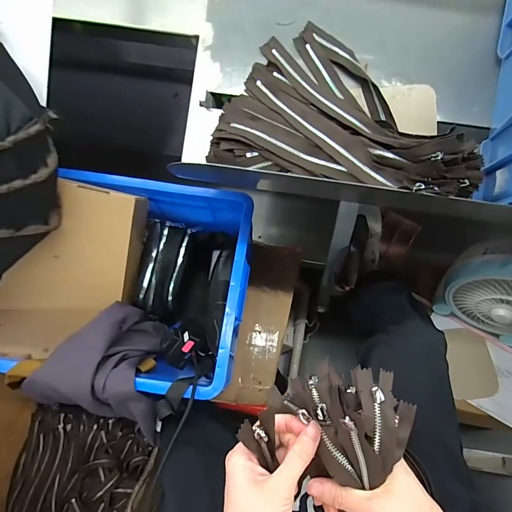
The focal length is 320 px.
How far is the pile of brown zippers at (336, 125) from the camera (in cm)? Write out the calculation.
Opposite edges: (212, 134), (481, 172)
True span ≈ 38.7 cm
Span in the image = √((481 − 212)² + (172 − 134)²) = 272 px
Distance from the camera = focal length × true span ÷ span in the image = 320 × 38.7 ÷ 272 = 45.5 cm
